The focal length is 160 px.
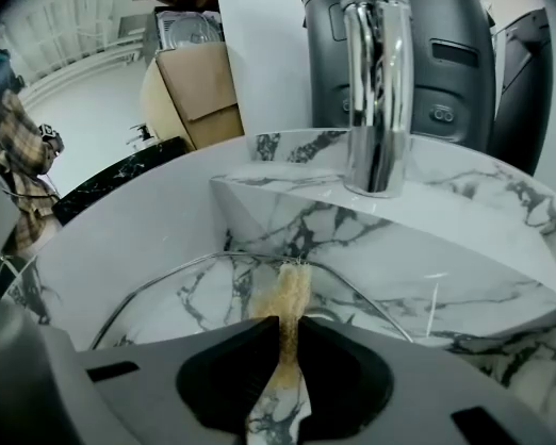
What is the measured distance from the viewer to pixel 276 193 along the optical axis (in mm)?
142

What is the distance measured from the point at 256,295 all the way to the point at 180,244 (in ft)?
0.423

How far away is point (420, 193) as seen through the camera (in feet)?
0.343

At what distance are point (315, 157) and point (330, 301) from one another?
0.569 feet

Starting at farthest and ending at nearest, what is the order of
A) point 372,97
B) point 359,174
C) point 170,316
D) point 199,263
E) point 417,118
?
point 417,118 → point 199,263 → point 170,316 → point 359,174 → point 372,97

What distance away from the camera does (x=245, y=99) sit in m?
0.502

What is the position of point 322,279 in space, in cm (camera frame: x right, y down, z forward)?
(4.8, 6.1, 16.3)

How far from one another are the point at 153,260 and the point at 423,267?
28.3 cm

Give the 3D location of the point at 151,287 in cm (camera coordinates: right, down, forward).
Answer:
(-18.4, 9.0, 18.9)

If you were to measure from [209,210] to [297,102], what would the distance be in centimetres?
66.8

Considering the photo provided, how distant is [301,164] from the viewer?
0.197 metres

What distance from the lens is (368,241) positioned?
0.102 meters

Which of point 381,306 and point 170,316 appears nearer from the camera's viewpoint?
point 381,306

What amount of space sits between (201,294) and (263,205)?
0.523 feet

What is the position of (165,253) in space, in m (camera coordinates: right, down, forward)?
(-0.156, 0.041, 0.196)

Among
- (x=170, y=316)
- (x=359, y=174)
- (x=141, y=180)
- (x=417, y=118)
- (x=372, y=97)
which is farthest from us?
(x=417, y=118)

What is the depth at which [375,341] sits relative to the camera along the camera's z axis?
56mm

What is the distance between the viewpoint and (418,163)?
4.40 inches

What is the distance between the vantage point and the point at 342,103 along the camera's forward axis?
1.262 ft

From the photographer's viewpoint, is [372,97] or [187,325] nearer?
[372,97]

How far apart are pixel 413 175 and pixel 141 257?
0.316 m

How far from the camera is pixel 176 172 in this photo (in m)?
0.181

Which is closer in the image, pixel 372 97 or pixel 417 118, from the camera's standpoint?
pixel 372 97
